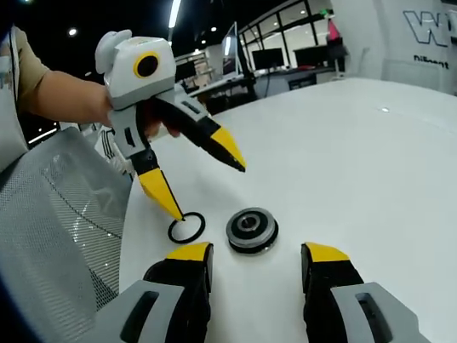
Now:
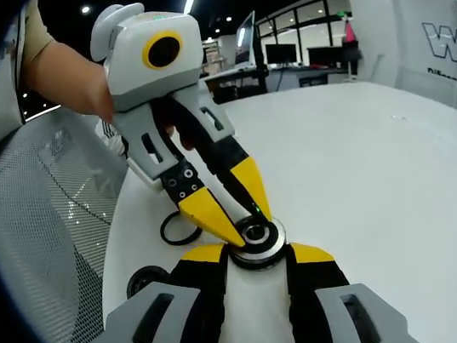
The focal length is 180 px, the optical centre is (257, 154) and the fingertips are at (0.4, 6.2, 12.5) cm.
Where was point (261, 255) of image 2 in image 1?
[255, 240]
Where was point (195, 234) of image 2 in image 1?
[198, 232]
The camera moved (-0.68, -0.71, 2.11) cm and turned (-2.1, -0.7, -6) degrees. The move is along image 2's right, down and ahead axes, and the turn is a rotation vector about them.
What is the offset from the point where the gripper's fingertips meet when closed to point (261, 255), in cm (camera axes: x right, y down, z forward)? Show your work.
Match in image 1: (255, 240)
Lens distortion: too large to triangulate
Depth ≈ 10.4 cm
Right of the camera ≈ 0.3 cm
Down from the camera ≈ 6.6 cm
Offset = (right, down, depth) − fingertips = (0.3, 6.6, 10.4) − (0.4, 6.2, 12.5) = (-0.1, 0.4, -2.1) cm
Between the fingers? yes
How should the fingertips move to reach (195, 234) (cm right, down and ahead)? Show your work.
Match in image 1: (198, 232)
Lens distortion: too large to triangulate
Depth ≈ 14.1 cm
Right of the camera ≈ -5.5 cm
Down from the camera ≈ 7.1 cm
Offset = (right, down, depth) − fingertips = (-5.5, 7.1, 14.1) − (0.4, 6.2, 12.5) = (-5.9, 0.9, 1.6) cm
Between the fingers? no
